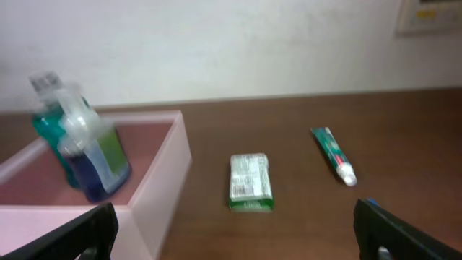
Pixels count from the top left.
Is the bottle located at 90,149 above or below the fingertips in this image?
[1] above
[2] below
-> 1
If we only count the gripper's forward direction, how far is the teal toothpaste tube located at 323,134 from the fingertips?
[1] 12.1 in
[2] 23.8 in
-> 1
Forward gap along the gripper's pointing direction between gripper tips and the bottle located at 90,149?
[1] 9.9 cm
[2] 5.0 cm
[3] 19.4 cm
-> 3
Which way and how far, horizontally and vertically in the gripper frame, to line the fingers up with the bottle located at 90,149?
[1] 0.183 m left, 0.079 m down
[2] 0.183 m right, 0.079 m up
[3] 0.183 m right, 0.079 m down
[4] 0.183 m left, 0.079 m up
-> 1
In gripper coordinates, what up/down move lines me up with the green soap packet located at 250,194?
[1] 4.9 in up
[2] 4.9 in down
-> 2
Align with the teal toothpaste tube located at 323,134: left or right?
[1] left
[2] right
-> 2
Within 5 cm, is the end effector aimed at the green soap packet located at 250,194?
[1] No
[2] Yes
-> 1
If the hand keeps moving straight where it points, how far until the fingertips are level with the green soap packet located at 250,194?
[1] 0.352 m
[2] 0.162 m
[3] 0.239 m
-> 2
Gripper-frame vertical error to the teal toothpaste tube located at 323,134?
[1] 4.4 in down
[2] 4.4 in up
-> 1
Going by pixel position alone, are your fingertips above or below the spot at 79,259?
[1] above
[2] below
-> 1
